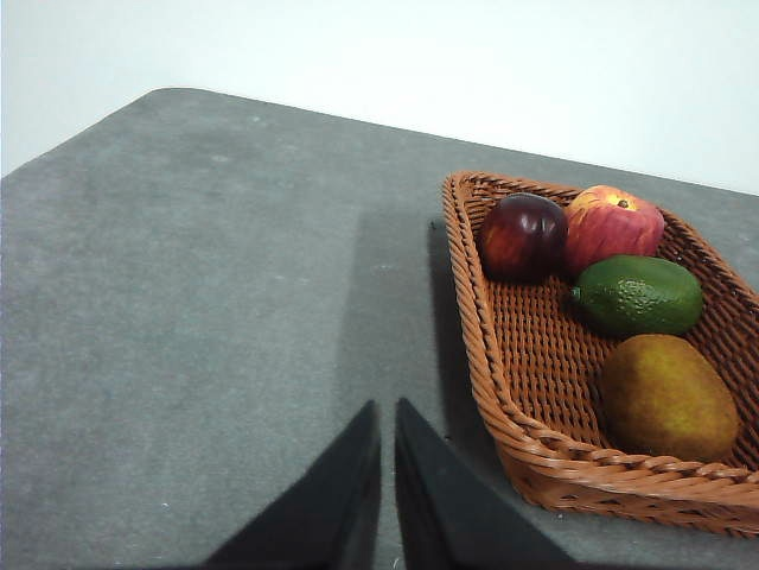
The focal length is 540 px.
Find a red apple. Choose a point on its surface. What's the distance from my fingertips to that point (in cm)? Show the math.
Where the fingertips would meet: pixel (392, 415), depth ≈ 12.3 cm
Red apple: pixel (610, 222), depth ≈ 37.3 cm
Forward = object depth - fingertip depth = 37.3 - 12.3 = 25.0 cm
Right of the fingertips ≈ 15.2 cm
Down from the fingertips ≈ -7.3 cm
Straight-line distance = √(forward² + right² + down²) = √(25.0² + 15.2² + (-7.3)²) = 30.2 cm
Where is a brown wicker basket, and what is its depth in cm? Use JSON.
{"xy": [536, 359], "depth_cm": 32.8}
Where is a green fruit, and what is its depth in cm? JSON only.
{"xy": [631, 296], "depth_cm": 33.5}
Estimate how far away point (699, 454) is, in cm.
24.0
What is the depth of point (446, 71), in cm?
66.8
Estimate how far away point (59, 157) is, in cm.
45.7
